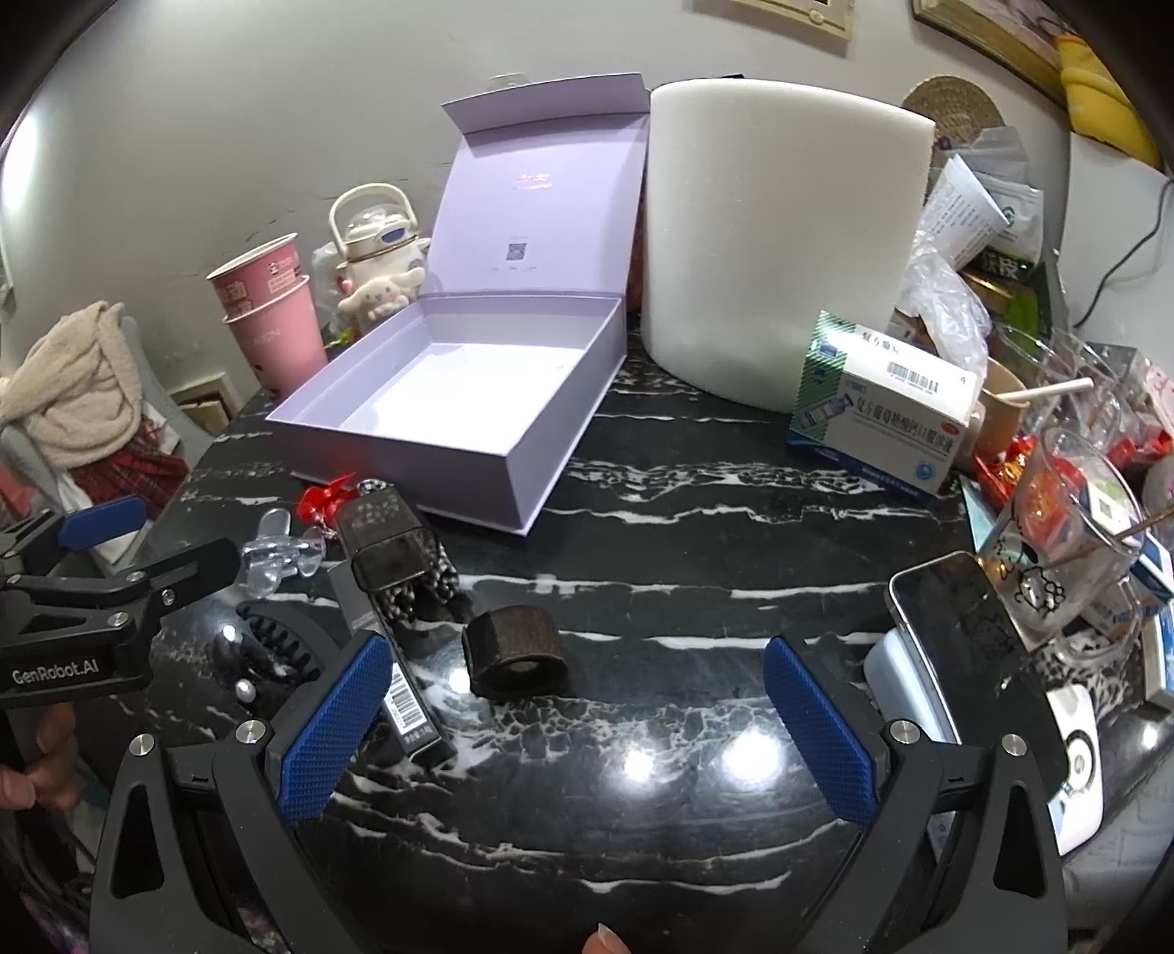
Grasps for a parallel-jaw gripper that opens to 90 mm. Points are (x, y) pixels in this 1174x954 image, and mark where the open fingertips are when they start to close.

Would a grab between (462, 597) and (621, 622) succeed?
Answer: No

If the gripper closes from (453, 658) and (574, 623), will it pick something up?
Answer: Yes

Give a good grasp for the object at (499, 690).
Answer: [[441, 649], [610, 680]]

